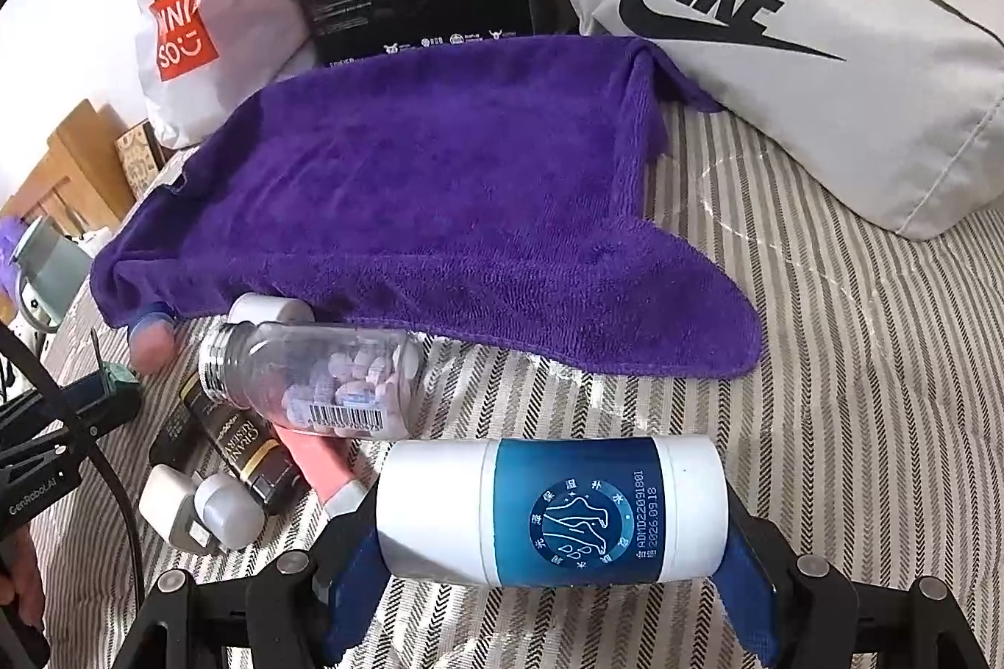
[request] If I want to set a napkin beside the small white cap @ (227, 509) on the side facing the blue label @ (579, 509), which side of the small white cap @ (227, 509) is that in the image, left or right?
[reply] right
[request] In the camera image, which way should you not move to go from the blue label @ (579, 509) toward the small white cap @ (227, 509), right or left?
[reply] right
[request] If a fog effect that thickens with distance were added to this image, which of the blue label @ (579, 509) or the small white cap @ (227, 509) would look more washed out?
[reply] the small white cap
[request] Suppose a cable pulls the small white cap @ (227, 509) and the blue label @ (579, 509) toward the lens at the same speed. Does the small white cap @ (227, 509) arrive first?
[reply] no
